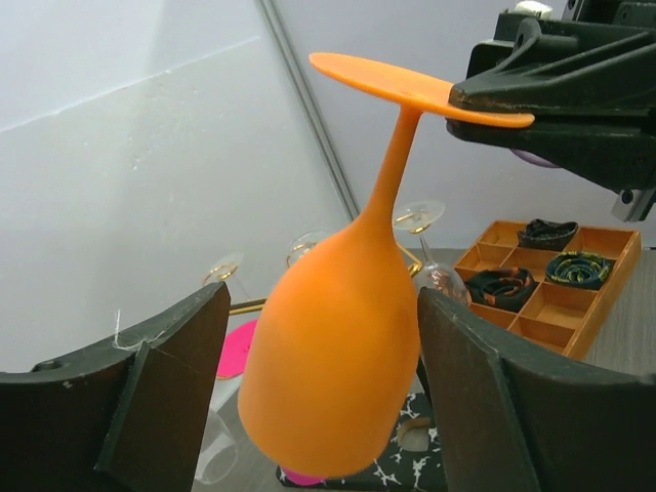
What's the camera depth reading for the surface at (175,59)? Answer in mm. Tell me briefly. The distance between the lens and the surface at (175,59) is 738 mm.
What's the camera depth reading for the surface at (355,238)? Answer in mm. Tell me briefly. The distance between the lens and the surface at (355,238) is 153 mm.
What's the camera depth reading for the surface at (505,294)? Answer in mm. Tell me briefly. The distance between the lens and the surface at (505,294) is 643 mm.
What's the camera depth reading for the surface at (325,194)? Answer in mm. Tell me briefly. The distance between the lens and the surface at (325,194) is 1045 mm.
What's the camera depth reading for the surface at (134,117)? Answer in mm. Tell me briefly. The distance between the lens and the surface at (134,117) is 684 mm.
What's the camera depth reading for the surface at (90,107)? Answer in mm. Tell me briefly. The distance between the lens and the surface at (90,107) is 633 mm.
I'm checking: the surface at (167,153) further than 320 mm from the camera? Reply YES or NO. YES
